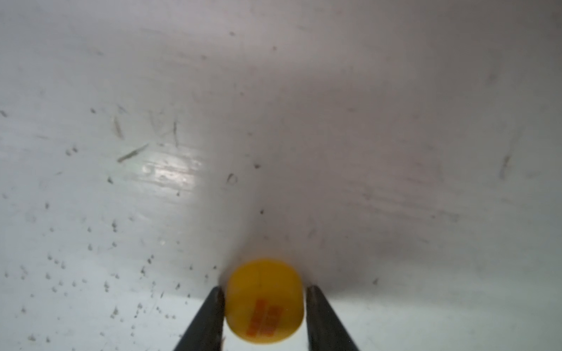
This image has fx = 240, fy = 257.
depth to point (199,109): 7 cm
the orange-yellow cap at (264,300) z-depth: 8 cm
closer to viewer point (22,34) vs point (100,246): Point (22,34)
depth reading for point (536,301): 11 cm
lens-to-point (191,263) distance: 9 cm
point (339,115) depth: 7 cm
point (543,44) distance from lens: 7 cm
